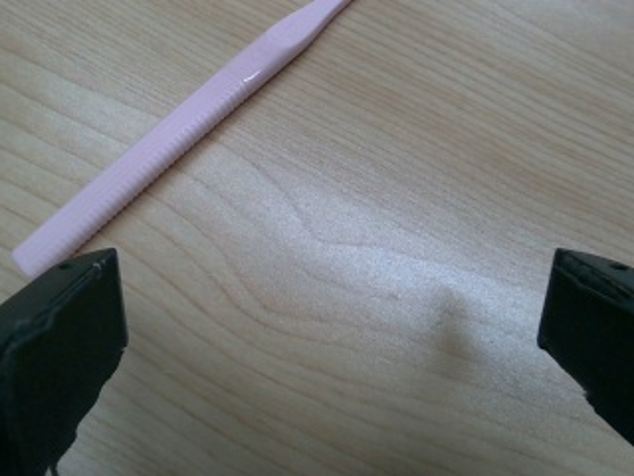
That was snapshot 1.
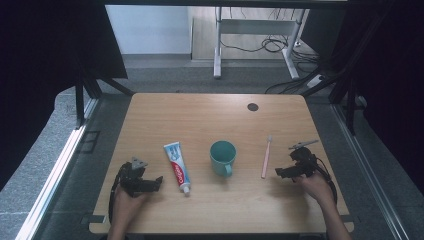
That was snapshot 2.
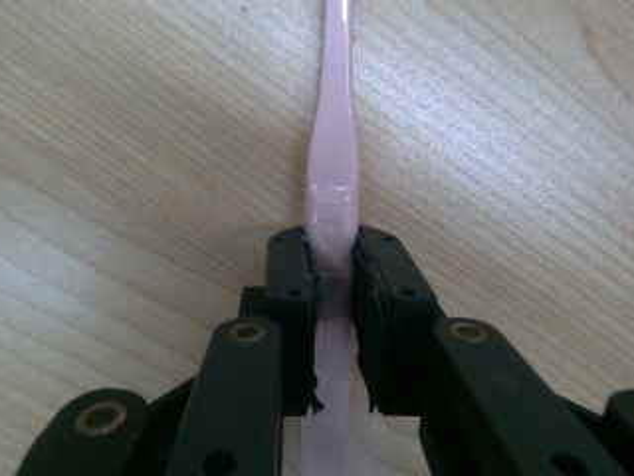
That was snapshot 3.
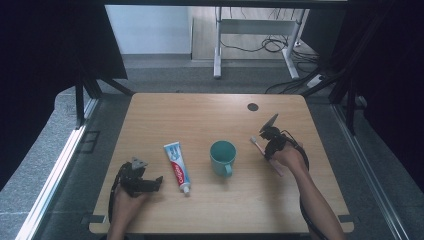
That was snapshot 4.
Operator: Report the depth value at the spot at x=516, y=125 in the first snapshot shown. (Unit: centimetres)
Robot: 13.9 cm
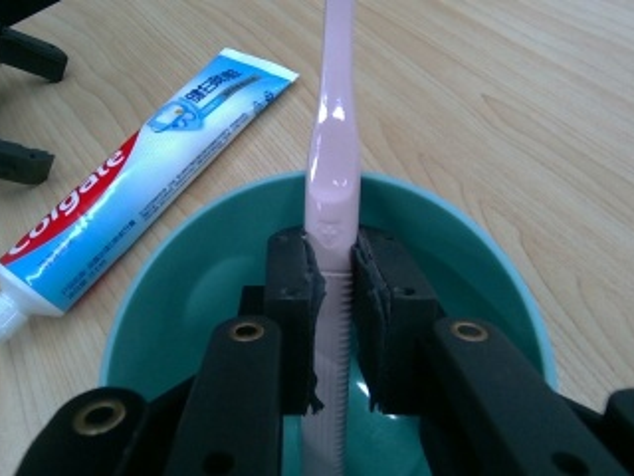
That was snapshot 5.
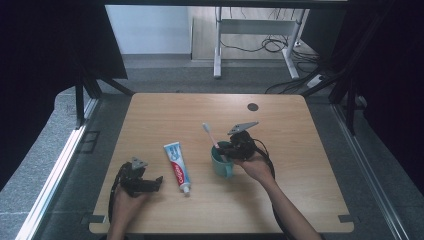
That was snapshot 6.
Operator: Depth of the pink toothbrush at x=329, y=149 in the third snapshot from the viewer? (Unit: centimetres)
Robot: 9.2 cm
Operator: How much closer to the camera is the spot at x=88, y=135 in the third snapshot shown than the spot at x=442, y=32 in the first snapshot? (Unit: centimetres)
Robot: 4.1 cm
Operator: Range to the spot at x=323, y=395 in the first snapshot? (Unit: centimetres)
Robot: 12.0 cm
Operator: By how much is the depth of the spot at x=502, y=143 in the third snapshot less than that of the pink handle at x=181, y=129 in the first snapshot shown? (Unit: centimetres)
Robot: 2.1 cm
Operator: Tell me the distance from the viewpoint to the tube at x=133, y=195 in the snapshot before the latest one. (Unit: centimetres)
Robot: 20.5 cm
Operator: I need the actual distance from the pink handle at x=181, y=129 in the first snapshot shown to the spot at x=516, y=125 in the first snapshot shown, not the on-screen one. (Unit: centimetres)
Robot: 10.4 cm
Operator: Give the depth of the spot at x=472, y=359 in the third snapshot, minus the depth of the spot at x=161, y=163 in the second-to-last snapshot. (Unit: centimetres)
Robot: -14.9 cm
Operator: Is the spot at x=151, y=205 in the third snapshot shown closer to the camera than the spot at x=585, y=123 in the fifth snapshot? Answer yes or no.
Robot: yes
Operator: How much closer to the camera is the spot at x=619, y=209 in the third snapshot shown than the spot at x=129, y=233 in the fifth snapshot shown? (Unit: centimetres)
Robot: 9.3 cm
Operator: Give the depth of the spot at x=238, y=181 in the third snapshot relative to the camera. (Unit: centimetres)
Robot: 10.8 cm
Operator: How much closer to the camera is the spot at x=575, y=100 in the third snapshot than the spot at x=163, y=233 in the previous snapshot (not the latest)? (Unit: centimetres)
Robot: 11.6 cm
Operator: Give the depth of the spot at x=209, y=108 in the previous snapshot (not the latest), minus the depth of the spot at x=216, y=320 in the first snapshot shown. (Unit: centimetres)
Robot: 11.2 cm
